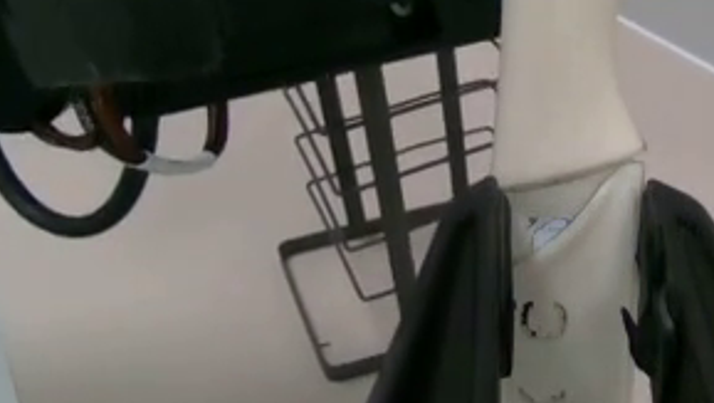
**Could you estimate how far the spot at pixel 70,354 is from the camera?**
483 mm.

**What is the distance between the spot at pixel 364,357 and the spot at pixel 70,354, measured point to point?**
166 mm.

**Is the spot at pixel 389,6 nearer the camera than the spot at pixel 184,216, or is it the reverse?**
The spot at pixel 389,6.

